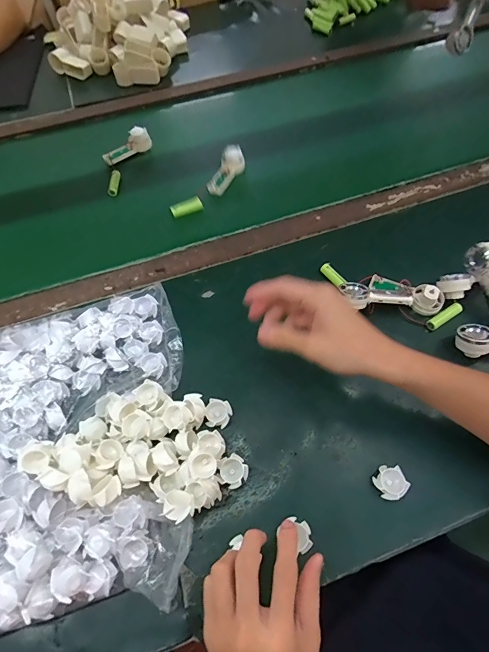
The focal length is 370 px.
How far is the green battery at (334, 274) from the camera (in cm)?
50.7
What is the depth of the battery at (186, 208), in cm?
59.2
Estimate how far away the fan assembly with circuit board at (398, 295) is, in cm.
48.0
